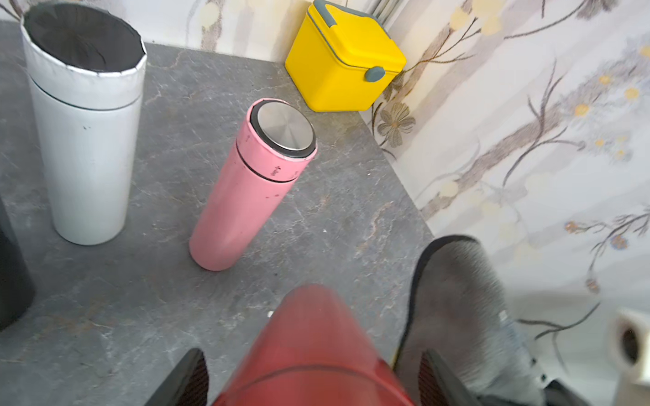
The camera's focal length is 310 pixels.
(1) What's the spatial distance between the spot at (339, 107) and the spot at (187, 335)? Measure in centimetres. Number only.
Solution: 54.8
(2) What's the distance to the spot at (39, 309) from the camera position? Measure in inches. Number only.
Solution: 10.9
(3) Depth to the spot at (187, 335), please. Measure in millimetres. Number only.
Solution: 330
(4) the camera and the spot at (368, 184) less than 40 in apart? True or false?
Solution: true
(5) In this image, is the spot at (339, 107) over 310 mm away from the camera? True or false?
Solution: true
